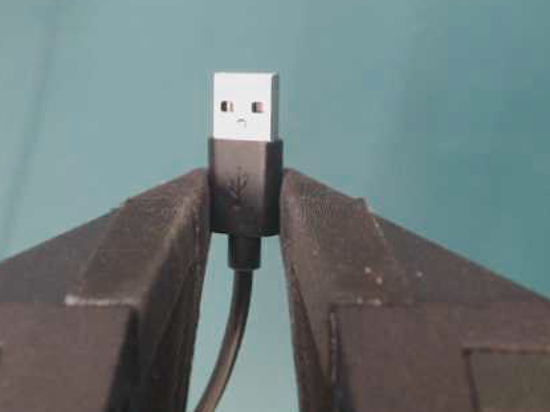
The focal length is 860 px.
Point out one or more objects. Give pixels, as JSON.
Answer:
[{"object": "USB", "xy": [247, 121]}]

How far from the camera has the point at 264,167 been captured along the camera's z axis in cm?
15.6

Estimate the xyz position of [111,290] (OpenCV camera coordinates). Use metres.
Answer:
(-0.017, 0.009, 0.088)

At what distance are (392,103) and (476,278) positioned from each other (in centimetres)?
21.2

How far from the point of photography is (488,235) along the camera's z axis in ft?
1.012

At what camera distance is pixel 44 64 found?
0.870ft

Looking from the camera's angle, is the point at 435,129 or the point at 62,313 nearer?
the point at 62,313

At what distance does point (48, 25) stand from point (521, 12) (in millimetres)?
157

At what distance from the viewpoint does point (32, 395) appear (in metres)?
0.069

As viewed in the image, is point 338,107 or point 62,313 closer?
point 62,313

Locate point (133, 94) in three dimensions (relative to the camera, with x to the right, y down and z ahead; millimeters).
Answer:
(-46, -36, 276)

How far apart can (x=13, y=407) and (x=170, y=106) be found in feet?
0.718

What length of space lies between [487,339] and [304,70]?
22.2 cm

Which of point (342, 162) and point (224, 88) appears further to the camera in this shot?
point (342, 162)

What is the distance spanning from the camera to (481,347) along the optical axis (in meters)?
0.079

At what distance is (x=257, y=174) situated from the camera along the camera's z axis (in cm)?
15.7

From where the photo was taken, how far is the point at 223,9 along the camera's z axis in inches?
11.11

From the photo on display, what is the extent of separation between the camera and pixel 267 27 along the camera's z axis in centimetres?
28.8
